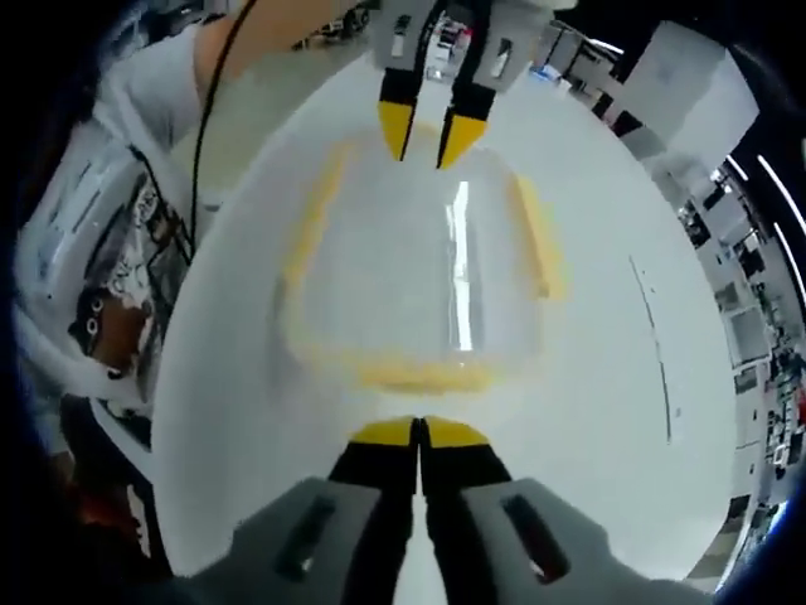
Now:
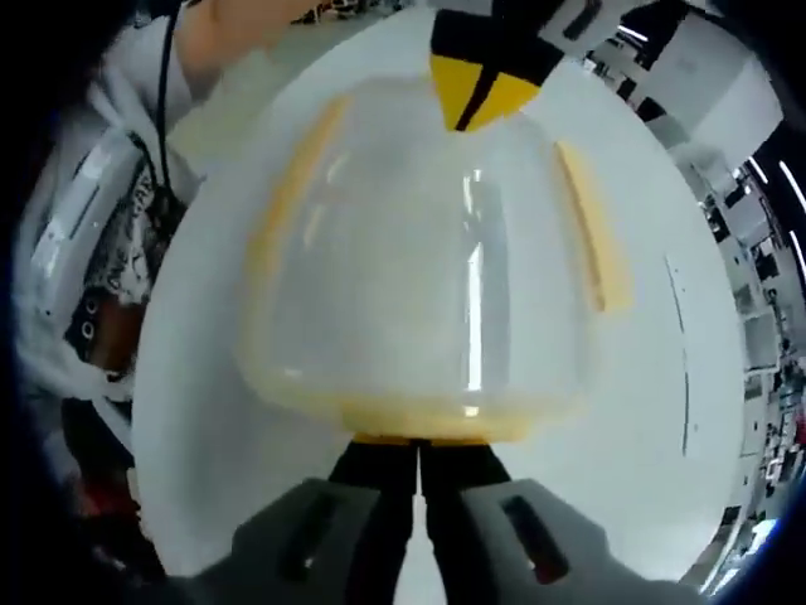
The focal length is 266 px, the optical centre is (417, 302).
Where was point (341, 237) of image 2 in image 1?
[342, 257]
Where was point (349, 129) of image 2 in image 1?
[344, 165]
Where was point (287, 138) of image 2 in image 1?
[291, 172]
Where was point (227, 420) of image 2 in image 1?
[245, 407]
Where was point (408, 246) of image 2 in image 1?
[396, 264]
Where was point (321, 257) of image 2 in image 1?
[326, 273]
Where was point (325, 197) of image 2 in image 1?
[327, 224]
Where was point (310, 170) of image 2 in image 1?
[313, 202]
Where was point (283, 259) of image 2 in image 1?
[294, 274]
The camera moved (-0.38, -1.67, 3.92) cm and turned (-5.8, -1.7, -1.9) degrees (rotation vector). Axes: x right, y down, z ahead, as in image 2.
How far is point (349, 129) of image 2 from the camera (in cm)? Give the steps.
Match in image 1: (344, 165)
Lens distortion: too large to triangulate
Depth by eye ~ 21.1 cm
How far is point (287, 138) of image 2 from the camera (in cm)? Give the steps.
Match in image 1: (291, 172)
Lens distortion: too large to triangulate
Depth by eye ~ 19.7 cm
